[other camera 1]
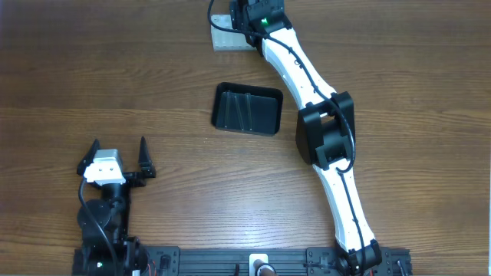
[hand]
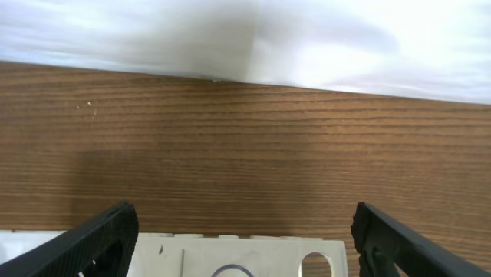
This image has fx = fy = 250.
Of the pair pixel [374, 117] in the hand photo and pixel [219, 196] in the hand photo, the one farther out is pixel [374, 117] in the hand photo.
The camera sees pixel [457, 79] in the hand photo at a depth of 24.1 cm.
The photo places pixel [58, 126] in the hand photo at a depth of 22.5 cm.
